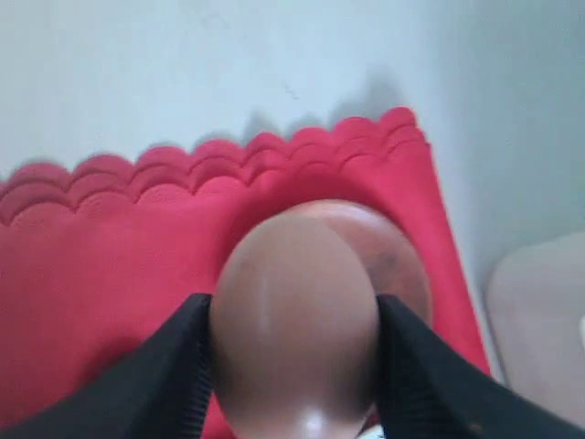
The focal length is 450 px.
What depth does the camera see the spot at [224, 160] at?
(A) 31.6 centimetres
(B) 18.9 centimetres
A
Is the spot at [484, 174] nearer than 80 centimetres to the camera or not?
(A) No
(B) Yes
B
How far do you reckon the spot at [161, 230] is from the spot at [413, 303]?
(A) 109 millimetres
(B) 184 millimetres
B
